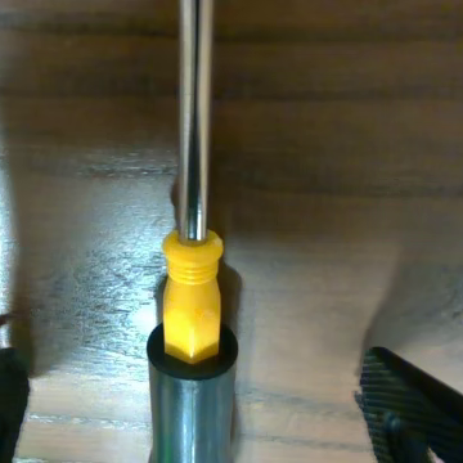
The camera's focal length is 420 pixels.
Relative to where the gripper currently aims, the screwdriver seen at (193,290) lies 0 cm right and 3 cm up.
